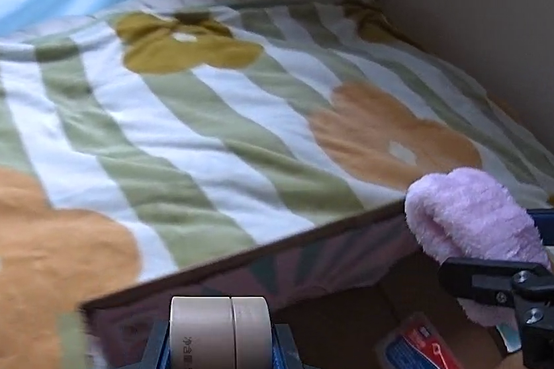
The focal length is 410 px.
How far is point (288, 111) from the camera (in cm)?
52.4
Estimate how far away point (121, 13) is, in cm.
70.4
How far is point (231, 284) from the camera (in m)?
0.232
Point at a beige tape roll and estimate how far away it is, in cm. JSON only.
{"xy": [220, 336], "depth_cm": 11.0}
